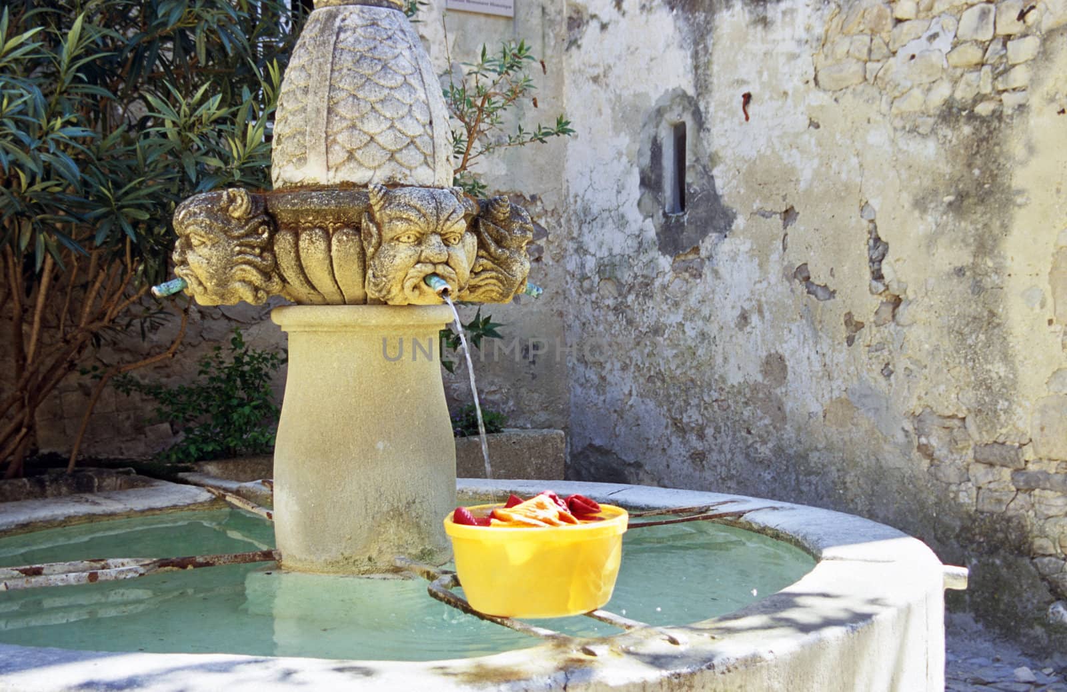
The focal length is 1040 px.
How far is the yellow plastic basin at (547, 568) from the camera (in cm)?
195.4
